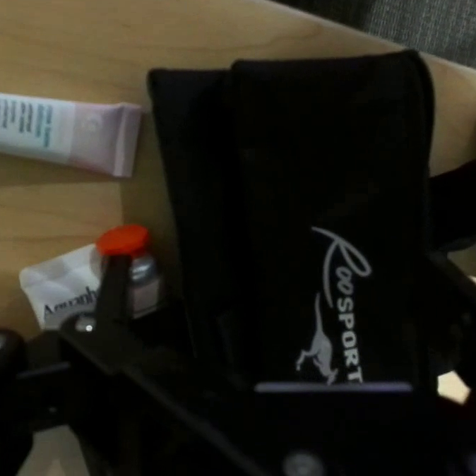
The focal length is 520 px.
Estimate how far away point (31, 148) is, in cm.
15.9
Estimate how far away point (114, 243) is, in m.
0.17
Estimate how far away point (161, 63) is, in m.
0.18
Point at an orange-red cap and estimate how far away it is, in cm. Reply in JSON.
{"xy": [123, 239], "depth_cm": 17.3}
